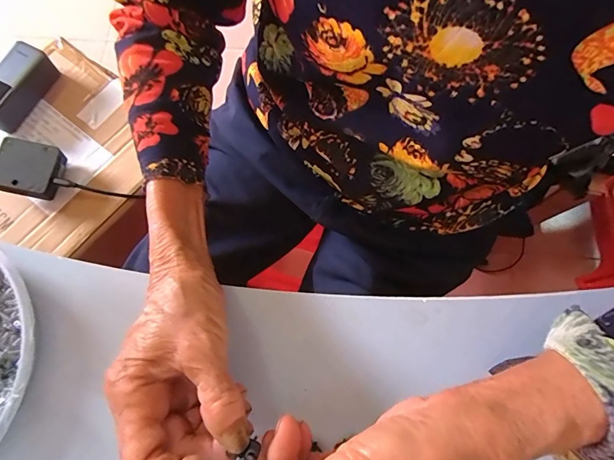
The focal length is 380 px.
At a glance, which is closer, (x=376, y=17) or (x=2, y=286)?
(x=376, y=17)

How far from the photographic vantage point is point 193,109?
0.294 metres

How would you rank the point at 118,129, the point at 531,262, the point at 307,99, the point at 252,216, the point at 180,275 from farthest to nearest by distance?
1. the point at 531,262
2. the point at 118,129
3. the point at 252,216
4. the point at 307,99
5. the point at 180,275

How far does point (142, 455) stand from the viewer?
0.601ft

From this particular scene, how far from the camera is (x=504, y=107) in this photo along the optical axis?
24.3 centimetres

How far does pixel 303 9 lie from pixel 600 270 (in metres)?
1.044

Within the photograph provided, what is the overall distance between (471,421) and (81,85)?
699 millimetres

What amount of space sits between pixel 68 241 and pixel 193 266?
0.397 metres

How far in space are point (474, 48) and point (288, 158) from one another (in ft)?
0.787

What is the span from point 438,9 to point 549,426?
214mm

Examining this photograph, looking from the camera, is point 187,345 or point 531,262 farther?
point 531,262

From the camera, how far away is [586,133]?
0.811 ft

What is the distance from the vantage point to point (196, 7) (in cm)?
28.4

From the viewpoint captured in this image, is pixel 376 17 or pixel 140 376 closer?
pixel 140 376

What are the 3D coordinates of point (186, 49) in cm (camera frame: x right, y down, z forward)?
(-9.8, -14.6, 29.8)

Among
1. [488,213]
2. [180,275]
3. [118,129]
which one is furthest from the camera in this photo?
[118,129]

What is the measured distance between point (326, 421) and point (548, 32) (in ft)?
0.872

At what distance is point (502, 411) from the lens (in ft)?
0.595

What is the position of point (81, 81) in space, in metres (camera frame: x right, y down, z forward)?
(-0.376, -0.247, 0.604)

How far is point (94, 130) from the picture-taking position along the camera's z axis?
0.577 metres

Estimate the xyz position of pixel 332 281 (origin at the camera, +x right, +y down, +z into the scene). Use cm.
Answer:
(3.0, 6.2, 45.8)

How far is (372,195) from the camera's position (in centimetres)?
36.4

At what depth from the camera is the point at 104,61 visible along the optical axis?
1.143 meters
